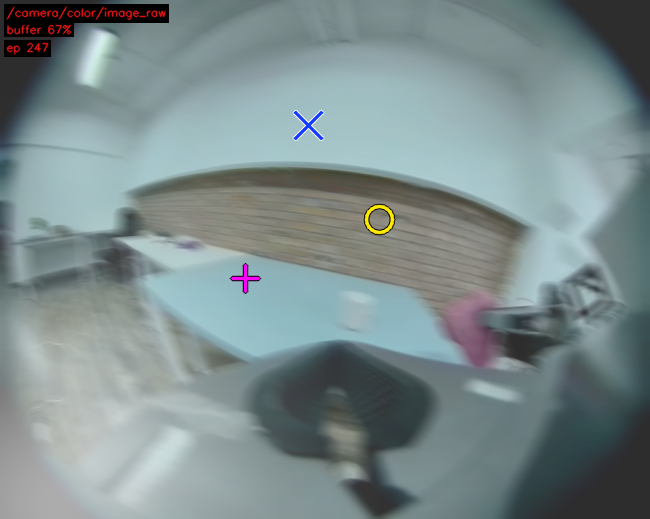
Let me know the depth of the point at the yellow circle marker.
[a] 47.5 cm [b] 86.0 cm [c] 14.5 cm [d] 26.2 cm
b
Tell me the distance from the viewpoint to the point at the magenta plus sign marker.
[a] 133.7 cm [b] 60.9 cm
b
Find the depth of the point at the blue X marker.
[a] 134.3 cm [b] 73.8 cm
b
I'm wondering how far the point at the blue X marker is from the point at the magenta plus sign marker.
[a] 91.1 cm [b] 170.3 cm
a
